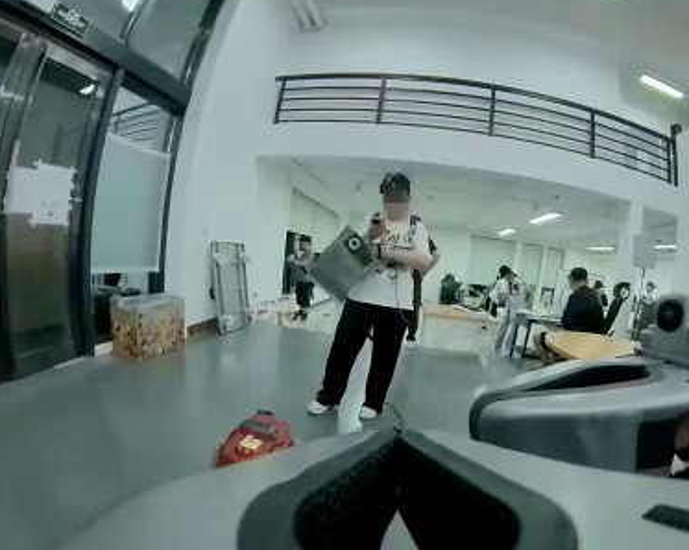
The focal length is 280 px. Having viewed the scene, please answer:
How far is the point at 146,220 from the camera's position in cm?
282.8

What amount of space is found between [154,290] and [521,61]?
5864 mm

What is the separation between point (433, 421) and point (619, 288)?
2135mm

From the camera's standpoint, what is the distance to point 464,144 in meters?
3.341

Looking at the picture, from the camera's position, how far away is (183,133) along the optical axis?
9.617ft

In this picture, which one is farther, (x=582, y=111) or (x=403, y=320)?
(x=582, y=111)

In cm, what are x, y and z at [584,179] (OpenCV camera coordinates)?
(317.1, -136.9, 286.9)

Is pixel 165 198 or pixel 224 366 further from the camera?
pixel 165 198

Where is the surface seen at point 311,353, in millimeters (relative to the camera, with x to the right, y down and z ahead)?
(-386, 876, 3094)

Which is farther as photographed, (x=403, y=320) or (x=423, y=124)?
(x=423, y=124)

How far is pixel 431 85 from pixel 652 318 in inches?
171.27

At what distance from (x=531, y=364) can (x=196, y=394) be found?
3.624 meters

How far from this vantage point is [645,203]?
2577mm

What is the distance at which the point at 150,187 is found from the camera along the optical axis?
2.797m

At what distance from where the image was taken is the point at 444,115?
3.472 m

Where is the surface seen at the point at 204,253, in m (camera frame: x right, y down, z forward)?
(-1.711, -0.268, 3.333)

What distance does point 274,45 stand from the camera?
3.720m

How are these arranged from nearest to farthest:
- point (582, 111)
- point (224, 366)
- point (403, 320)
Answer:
point (403, 320) → point (224, 366) → point (582, 111)

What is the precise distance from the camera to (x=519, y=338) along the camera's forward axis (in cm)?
356.5

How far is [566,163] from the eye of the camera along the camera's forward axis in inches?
115.87

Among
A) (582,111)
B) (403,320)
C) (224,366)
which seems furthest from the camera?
(582,111)

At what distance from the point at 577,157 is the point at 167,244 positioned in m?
5.283

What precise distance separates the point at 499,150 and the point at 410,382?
10.333 ft
